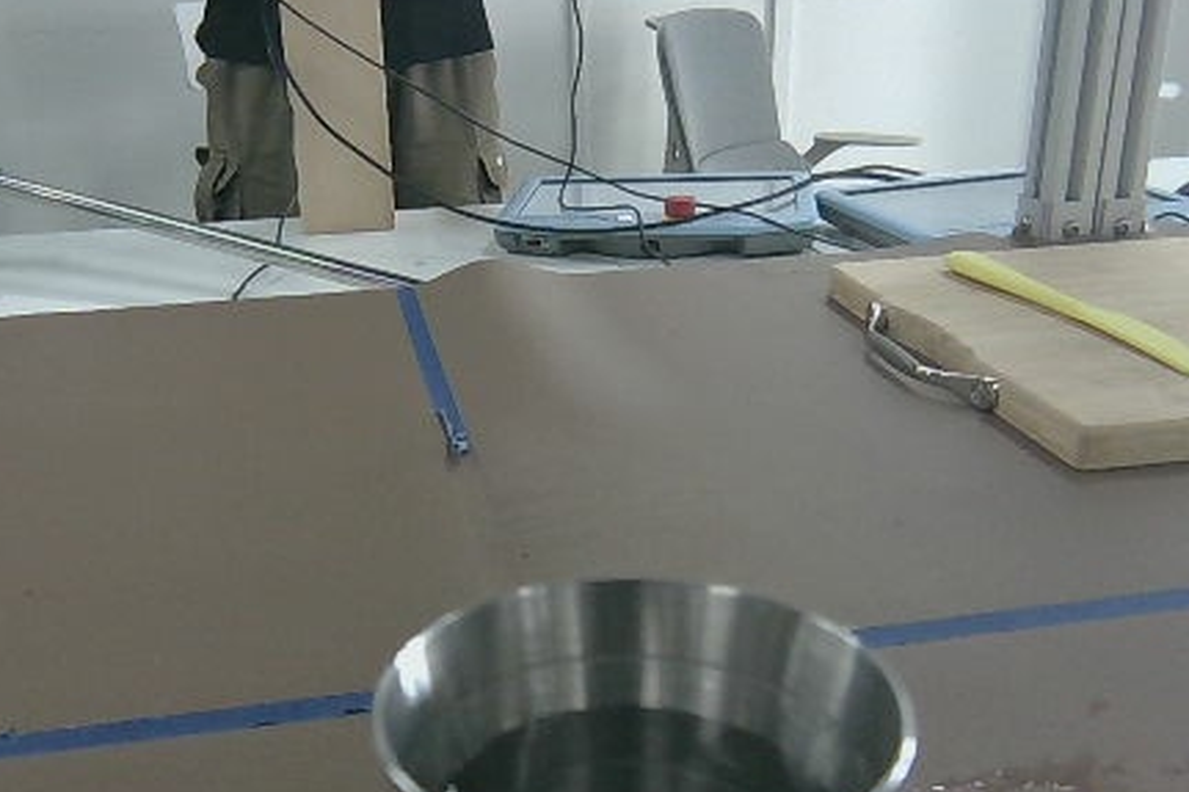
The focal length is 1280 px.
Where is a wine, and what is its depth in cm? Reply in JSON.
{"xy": [641, 785], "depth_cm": 20.3}
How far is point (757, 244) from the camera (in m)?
1.143
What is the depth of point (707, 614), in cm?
20.8
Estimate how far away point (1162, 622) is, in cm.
36.3
